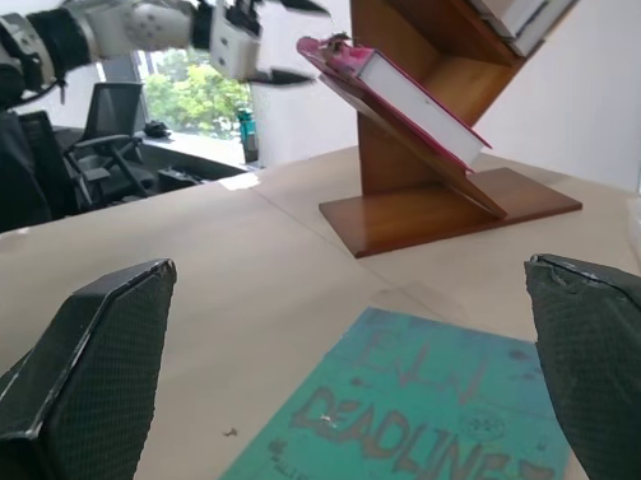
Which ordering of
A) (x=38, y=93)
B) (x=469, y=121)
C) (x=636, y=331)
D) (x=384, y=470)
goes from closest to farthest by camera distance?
(x=636, y=331) → (x=384, y=470) → (x=38, y=93) → (x=469, y=121)

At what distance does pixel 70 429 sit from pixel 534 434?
284 mm

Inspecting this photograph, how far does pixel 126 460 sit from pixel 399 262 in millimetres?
471

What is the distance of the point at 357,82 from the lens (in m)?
0.434

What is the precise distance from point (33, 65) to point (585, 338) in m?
0.489

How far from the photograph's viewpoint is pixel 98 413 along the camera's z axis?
66 millimetres

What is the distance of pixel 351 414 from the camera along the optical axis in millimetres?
313

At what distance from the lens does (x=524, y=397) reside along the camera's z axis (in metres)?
0.311

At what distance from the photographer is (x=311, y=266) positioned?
54.7 cm

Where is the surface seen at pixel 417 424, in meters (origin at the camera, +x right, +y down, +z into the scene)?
(0.057, 0.109, 0.300)

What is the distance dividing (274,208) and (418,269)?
0.890ft

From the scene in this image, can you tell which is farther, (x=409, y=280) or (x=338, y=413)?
(x=409, y=280)

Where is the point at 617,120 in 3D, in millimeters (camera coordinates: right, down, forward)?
(458, -185, 774)

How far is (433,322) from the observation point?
0.386 meters

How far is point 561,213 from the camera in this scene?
0.595m

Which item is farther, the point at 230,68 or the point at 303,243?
the point at 303,243

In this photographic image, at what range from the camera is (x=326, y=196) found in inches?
28.95

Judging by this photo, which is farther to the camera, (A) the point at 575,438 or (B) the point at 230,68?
(B) the point at 230,68

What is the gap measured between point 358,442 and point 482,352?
0.372 ft

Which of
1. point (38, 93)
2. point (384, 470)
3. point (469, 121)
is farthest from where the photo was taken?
point (469, 121)

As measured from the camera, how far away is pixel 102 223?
2.457ft

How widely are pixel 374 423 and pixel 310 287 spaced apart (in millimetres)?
217

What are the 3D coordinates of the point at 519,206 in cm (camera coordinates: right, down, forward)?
(23.9, -4.0, 60.9)
